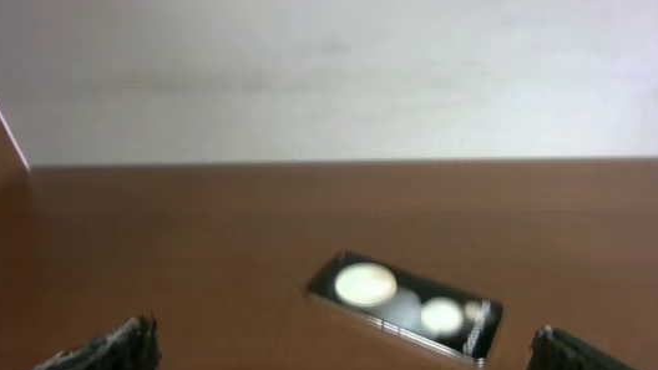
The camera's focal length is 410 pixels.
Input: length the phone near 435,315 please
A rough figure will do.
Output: around 0.17 meters
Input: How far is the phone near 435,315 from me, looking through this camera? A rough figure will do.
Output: around 0.35 meters
